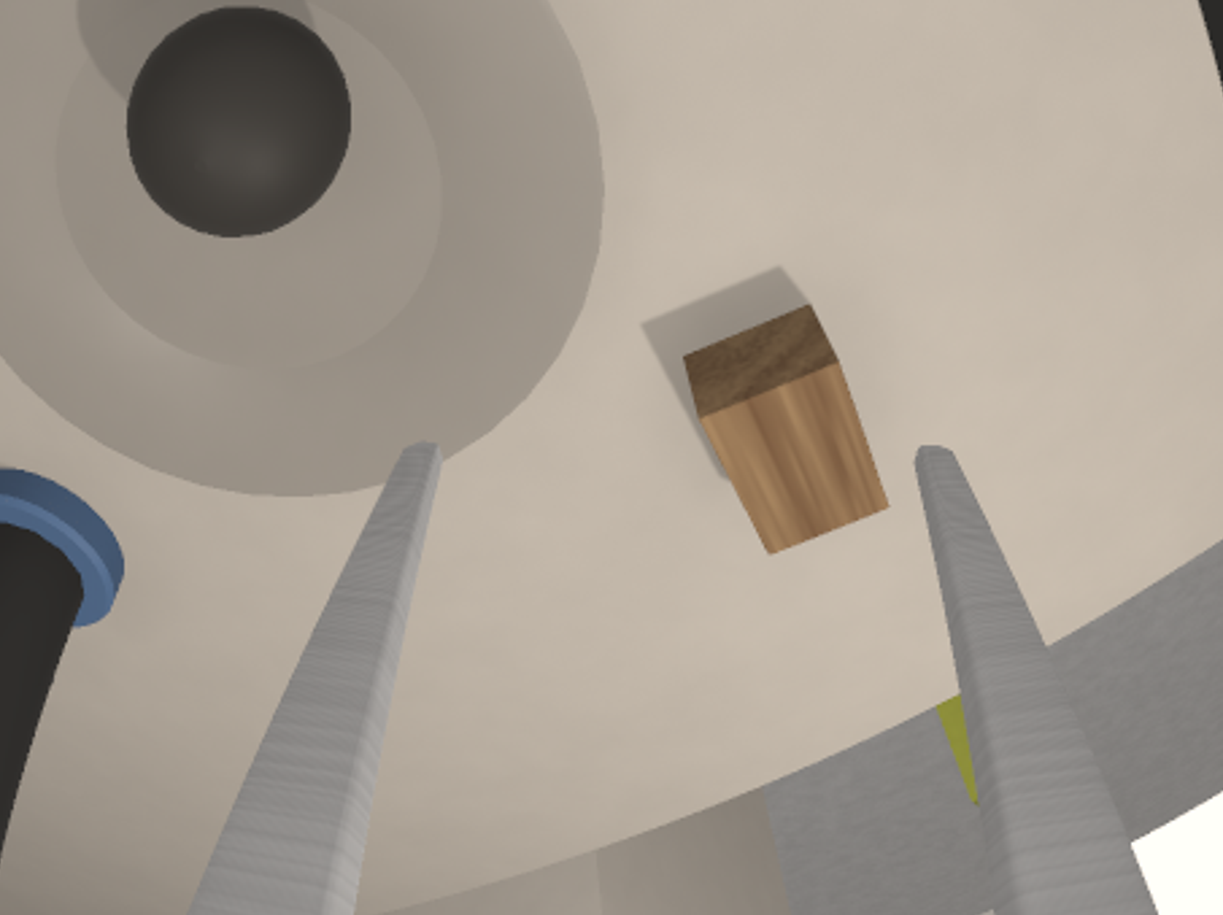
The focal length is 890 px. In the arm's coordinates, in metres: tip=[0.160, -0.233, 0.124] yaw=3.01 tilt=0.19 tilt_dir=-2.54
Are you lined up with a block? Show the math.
Block: at (786, 430)
Going straight down, the gripper lands at: (603, 95)
Gap right in the image ≈ 0.057 m
Gap up in the image ≈ -0.109 m
Image right, in the arm's axes = (cos(yaw), sin(yaw)) = (cos(3.01), sin(3.01)) = (-0.991, 0.131)
Image up, in the arm's axes = (-sin(yaw), cos(yaw)) = (-0.131, -0.991)
Move = gap right · image right + gap up · image up = 0.057 · (-0.991, 0.131) + (-0.109) · (-0.131, -0.991) = (-0.042, 0.115) m
Goal = tip + move = (0.160, -0.233) + (-0.042, 0.115) = (0.118, -0.118) m
Length of the move = √((-0.042)² + 0.115²) = 0.122 m
Lined up (within 0.02 m)? 0.122 ≥ 0.02, so no
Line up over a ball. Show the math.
Ball: at (238, 122)
Going straight down, the gripper lands at: (603, 95)
Gap right in the image ≈ -0.093 m
Gap up in the image ≈ 0.023 m (measured in the arm's xy plane; from this camera angle, the point appears below the landing spot)
Image right, in the arm's axes = (cos(yaw), sin(yaw)) = (cos(3.01), sin(3.01)) = (-0.991, 0.131)
Image up, in the arm's axes = (-sin(yaw), cos(yaw)) = (-0.131, -0.991)
Move = gap right · image right + gap up · image up = -0.093 · (-0.991, 0.131) + 0.023 · (-0.131, -0.991) = (0.089, -0.035) m
Goal = tip + move = (0.160, -0.233) + (0.089, -0.035) = (0.249, -0.268) m
Length of the move = √(0.089² + (-0.035)²) = 0.096 m
Lined up before the move (within 0.02 m)? 0.096 ≥ 0.02, so no
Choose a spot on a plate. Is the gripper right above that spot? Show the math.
Plate: at (319, 300)
Going straight down, the gripper lands at: (603, 95)
Gap right in the image ≈ -0.102 m
Gap up in the image ≈ -0.064 m
Image right, in the arm's axes = (cos(yaw), sin(yaw)) = (cos(3.01), sin(3.01)) = (-0.991, 0.131)
Image up, in the arm's axes = (-sin(yaw), cos(yaw)) = (-0.131, -0.991)
Move = gap right · image right + gap up · image up = -0.102 · (-0.991, 0.131) + (-0.064) · (-0.131, -0.991) = (0.109, 0.050) m
Goal = tip + move = (0.160, -0.233) + (0.109, 0.050) = (0.269, -0.183) m
Length of the move = √(0.109² + 0.050²) = 0.120 m
Lined up (within 0.02 m)? 0.120 ≥ 0.02, so no
